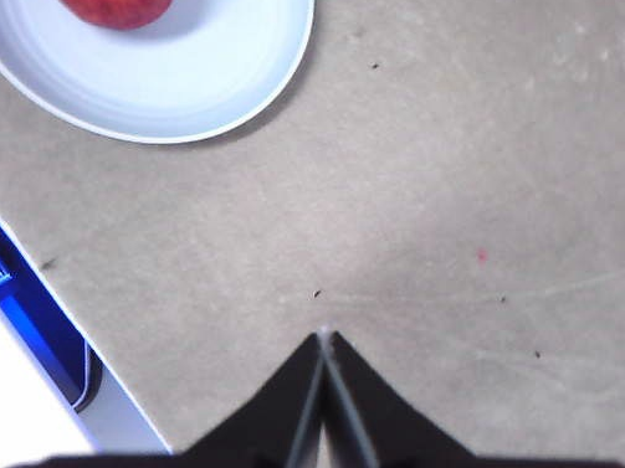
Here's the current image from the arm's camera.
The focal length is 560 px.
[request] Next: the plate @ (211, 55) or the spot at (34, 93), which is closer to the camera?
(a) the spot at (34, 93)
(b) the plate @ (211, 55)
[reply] (a) the spot at (34, 93)
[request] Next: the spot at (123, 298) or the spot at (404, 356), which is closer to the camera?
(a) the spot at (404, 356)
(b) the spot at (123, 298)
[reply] (b) the spot at (123, 298)
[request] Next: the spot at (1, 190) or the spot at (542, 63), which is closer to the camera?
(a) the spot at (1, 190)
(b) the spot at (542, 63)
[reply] (a) the spot at (1, 190)
